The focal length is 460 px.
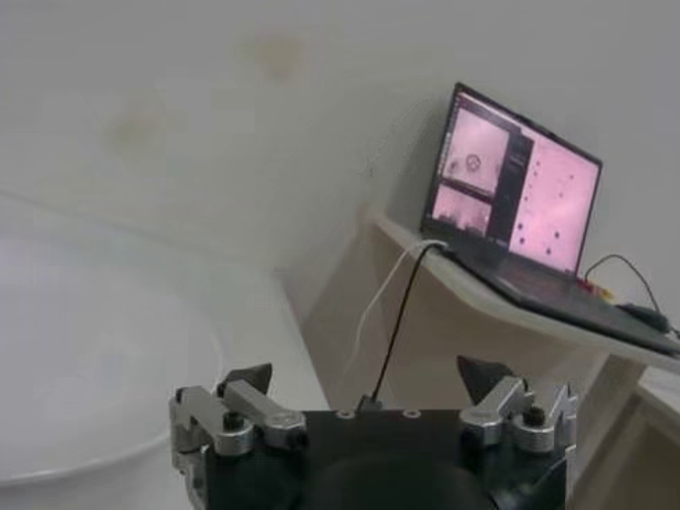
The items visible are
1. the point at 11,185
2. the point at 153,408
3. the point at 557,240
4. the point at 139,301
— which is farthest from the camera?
the point at 557,240

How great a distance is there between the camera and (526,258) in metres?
0.799

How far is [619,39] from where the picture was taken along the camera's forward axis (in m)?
0.824

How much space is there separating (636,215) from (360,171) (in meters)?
0.640

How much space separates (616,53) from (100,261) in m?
0.922

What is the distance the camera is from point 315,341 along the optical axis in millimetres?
854

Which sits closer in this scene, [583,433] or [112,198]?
[112,198]

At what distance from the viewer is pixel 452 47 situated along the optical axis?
74.7cm

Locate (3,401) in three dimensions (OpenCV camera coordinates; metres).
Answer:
(-0.227, 0.099, 0.306)

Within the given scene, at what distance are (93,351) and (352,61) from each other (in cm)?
54.7

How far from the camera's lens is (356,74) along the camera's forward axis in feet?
2.356

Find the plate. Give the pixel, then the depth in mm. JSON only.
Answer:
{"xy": [39, 361], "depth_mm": 355}

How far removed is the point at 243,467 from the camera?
136 millimetres

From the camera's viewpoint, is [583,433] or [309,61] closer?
[309,61]

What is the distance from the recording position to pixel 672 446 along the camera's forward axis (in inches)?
42.81

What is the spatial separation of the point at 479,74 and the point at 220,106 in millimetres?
434

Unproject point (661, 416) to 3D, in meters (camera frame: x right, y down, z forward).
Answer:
(0.719, 0.360, 0.992)

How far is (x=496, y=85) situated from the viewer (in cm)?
79.0
